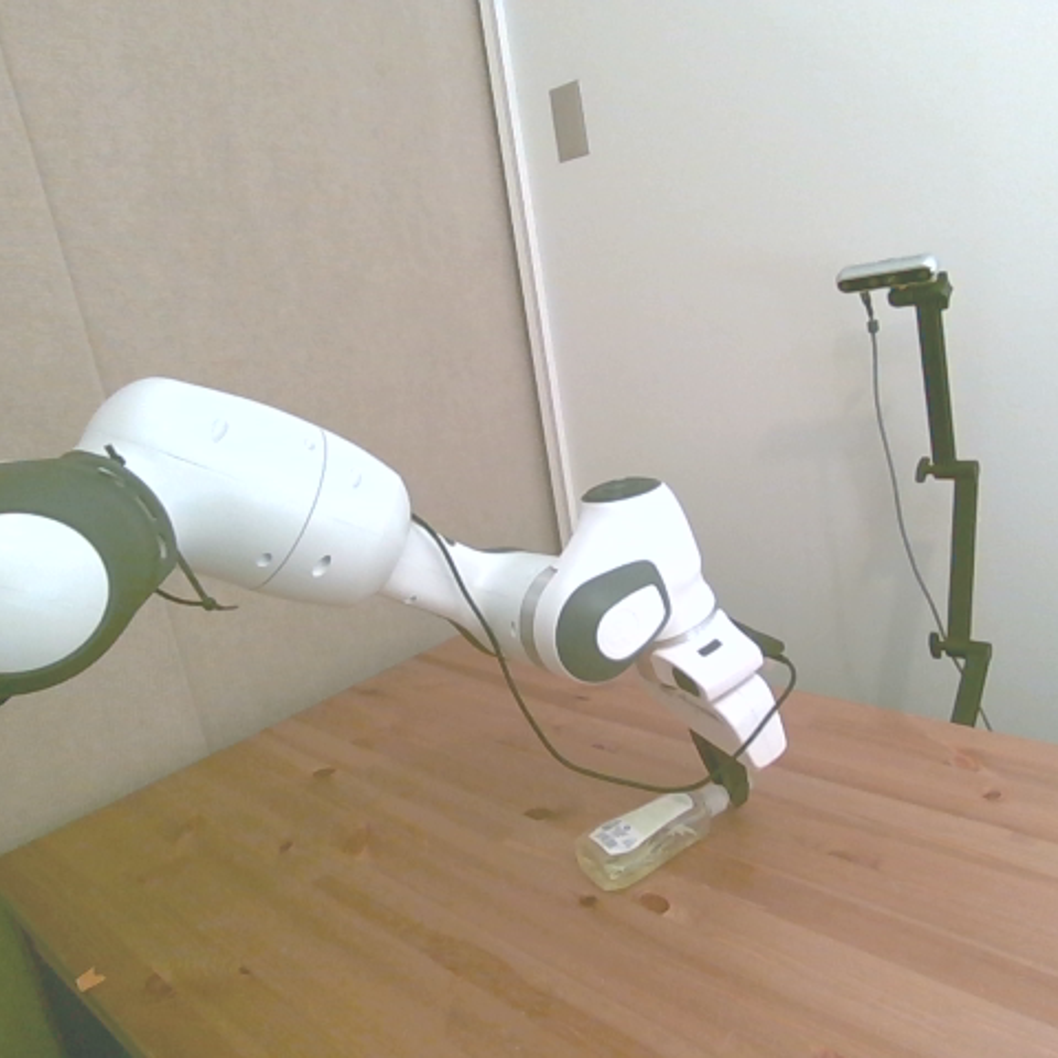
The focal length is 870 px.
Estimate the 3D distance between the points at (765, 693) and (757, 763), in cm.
5.9
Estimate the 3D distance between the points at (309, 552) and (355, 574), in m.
0.034
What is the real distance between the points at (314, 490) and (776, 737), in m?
0.428
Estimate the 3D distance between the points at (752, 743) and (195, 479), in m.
0.466
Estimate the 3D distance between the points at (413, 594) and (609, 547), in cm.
15.7
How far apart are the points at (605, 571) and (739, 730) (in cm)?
17.5
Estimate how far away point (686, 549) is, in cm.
71.5
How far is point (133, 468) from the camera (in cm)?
44.1
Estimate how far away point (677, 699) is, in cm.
80.5
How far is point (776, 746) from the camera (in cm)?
72.1
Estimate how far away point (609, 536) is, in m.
0.681
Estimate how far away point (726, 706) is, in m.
0.705
